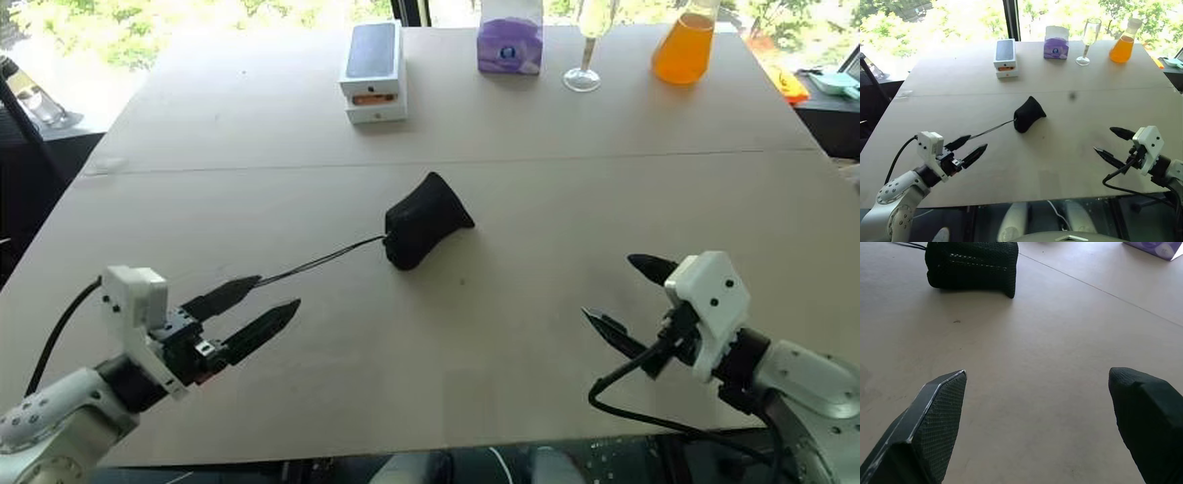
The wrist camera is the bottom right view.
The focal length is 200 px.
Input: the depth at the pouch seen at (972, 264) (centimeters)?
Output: 24.3 centimeters
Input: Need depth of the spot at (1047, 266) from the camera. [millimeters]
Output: 325 millimeters
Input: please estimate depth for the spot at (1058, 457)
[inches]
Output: 5.0 inches
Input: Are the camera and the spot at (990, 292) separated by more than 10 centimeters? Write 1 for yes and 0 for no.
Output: 1
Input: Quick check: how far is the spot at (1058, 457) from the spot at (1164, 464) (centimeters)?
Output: 7.6 centimeters
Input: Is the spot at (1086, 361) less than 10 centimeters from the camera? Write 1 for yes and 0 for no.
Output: 0
